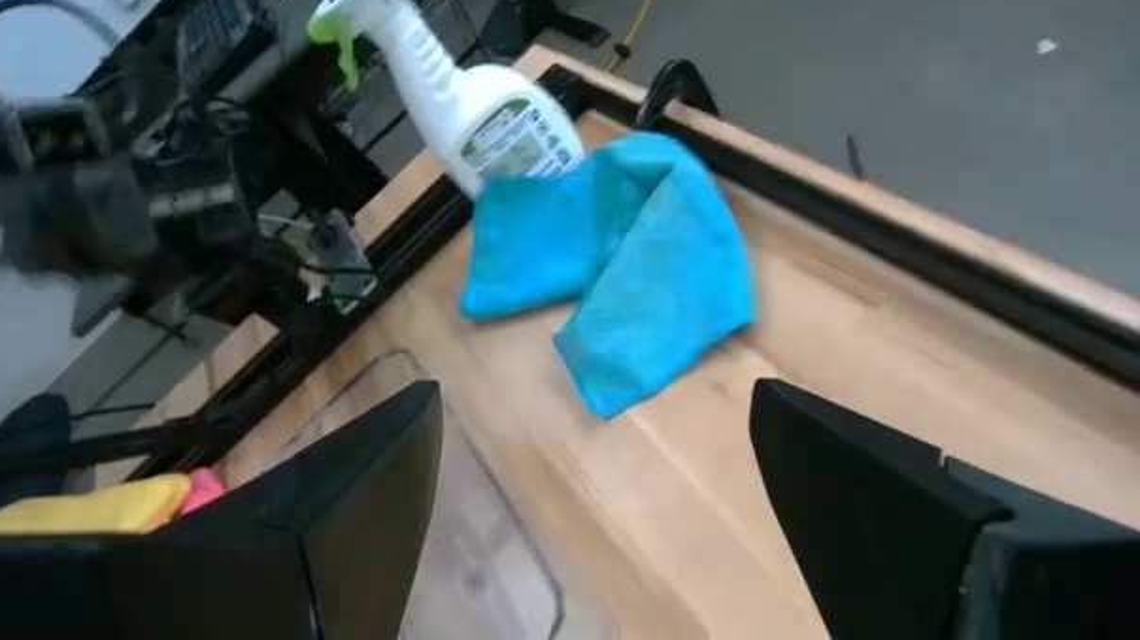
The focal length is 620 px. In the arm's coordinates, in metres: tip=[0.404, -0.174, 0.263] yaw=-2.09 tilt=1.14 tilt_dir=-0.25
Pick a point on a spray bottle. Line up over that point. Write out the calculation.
Spray bottle: at (452, 91)
Going straight down, the gripper lands: below the image
Error right in the image ≈ -0.158 m
Error up in the image ≈ 0.381 m
Image right, in the arm's axes = (cos(yaw), sin(yaw)) = (cos(-2.09), sin(-2.09)) = (-0.496, -0.868)
Image up, in the arm's axes = (-sin(yaw), cos(yaw)) = (0.868, -0.496)
Move = error right * image right + error up * image up = -0.158 * (-0.496, -0.868) + 0.381 * (0.868, -0.496) = (0.409, -0.052) m
Target = tip + move = (0.404, -0.174) + (0.409, -0.052) = (0.813, -0.226) m
Length of the move = sqrt(0.409^2 + (-0.052)^2) = 0.412 m
Lined up already (within 0.02 m)? 0.412 >= 0.02, so no
